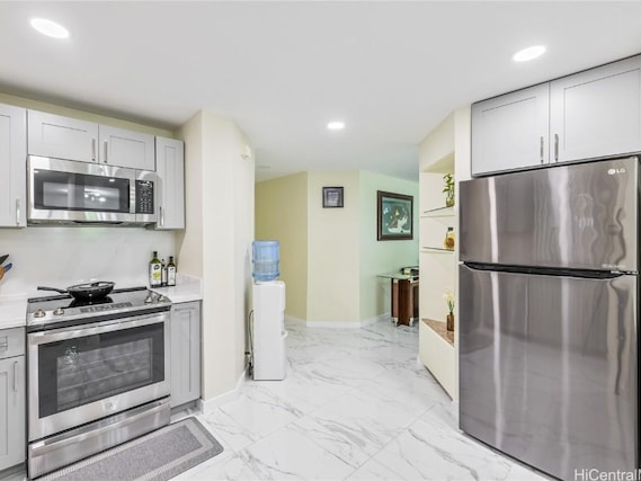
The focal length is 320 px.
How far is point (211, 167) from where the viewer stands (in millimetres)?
2605

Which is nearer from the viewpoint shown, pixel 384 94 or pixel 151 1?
pixel 151 1

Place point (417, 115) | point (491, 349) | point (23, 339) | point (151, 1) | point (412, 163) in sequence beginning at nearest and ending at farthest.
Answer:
point (151, 1) < point (23, 339) < point (491, 349) < point (417, 115) < point (412, 163)

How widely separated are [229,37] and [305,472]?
97.7 inches

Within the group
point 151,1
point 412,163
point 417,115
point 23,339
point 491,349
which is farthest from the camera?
point 412,163

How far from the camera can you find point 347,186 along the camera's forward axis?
495cm

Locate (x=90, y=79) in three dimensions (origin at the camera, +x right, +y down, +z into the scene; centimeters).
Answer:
(-149, -104, 199)

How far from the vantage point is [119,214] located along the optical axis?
2.42m

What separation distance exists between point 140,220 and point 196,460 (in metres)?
1.78

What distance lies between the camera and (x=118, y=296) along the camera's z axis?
97.7 inches

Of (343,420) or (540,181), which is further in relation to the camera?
(343,420)

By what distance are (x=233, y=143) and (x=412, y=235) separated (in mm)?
4194

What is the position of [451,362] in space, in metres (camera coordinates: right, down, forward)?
(1.08, 1.02, 2.72)

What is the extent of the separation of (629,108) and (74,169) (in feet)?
11.4

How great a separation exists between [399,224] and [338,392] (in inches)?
136

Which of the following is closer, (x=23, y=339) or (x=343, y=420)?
(x=23, y=339)

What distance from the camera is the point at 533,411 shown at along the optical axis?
201 centimetres

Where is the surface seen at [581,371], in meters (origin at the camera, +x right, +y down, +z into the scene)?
(1.45, 0.73, 1.85)

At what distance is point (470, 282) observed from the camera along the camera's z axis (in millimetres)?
2293

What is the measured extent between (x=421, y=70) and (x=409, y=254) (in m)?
4.36

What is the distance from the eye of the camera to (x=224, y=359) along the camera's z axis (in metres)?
2.70

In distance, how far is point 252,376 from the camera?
3184mm

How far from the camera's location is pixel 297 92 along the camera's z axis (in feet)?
7.37
